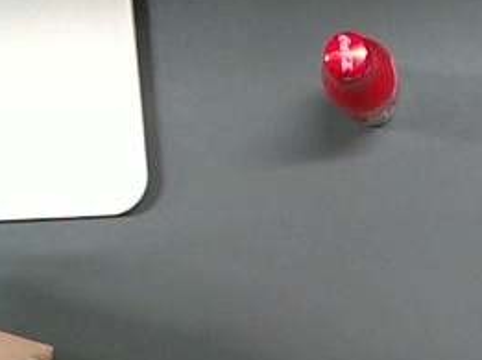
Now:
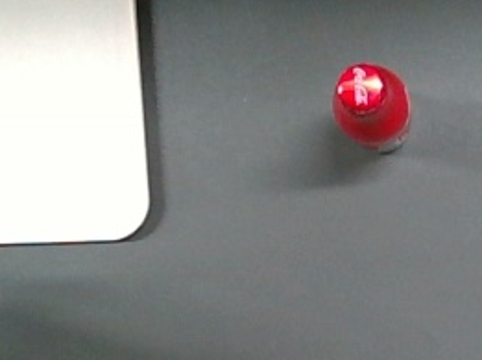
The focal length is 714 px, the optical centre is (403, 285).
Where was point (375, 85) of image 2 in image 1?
[361, 53]
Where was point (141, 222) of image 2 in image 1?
[140, 197]
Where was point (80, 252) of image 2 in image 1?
[81, 226]
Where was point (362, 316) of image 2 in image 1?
[356, 285]
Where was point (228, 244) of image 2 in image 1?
[224, 217]
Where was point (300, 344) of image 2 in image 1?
[295, 313]
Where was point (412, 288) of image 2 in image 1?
[403, 257]
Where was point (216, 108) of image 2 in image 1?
[211, 84]
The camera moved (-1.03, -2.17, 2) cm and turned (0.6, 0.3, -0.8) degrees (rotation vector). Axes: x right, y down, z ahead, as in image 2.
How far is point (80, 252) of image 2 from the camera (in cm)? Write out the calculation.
Match in image 1: (81, 226)
Lens distortion: small
Without the rotation = (81, 226) rotated by (-0.6, -0.3, 0.8) degrees = (78, 229)
Shift in y = 229 - 252 = -23 px
Pixels from centre = 229 - 285 = -56 px
Depth = (focal length × move down - pixels from centre × move ahead) / shift = (714 × (-2.17) - (-56) × 2) / (-23) = (-1549.38 - (-112)) / (-23) = -1437.38 / (-23) = 62.5 cm
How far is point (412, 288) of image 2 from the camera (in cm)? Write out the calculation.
Match in image 1: (403, 257)
Lens distortion: small
Without the rotation = (403, 257) rotated by (-0.6, -0.3, 0.8) degrees = (400, 264)
Shift in y = 264 - 288 = -24 px
Pixels from centre = 264 - 285 = -21 px
Depth = (focal length × move down - pixels from centre × move ahead) / shift = (714 × (-2.17) - (-21) × 2) / (-24) = (-1549.38 - (-42)) / (-24) = -1507.38 / (-24) = 62.8 cm
